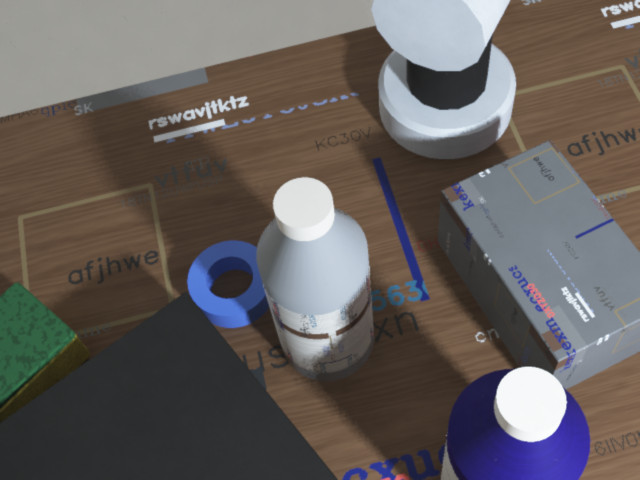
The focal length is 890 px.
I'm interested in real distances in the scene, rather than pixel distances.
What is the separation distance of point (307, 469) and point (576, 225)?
218 mm

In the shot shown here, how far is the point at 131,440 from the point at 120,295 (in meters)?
0.134

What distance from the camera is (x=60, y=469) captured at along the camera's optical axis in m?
0.512

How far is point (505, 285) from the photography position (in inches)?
20.83

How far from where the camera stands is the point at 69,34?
1.985 meters

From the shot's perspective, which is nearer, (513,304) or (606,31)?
(513,304)

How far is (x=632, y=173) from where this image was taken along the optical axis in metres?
0.638

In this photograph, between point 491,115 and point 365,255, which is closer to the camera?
point 365,255

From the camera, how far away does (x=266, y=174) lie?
2.174ft

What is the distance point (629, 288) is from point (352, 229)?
17.1cm

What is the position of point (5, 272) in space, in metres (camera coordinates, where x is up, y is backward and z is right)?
(-0.023, -0.639, -0.225)

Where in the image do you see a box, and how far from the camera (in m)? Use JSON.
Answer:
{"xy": [545, 264], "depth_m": 0.532}

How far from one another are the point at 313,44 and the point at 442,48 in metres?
0.185

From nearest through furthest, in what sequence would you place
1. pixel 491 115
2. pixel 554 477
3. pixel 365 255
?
pixel 554 477 < pixel 365 255 < pixel 491 115

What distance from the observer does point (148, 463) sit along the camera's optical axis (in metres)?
0.510

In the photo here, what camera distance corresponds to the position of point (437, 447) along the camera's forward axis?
0.551m

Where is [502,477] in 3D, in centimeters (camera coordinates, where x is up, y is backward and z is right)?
(-11.0, -41.4, 8.5)

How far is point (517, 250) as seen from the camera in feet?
1.766
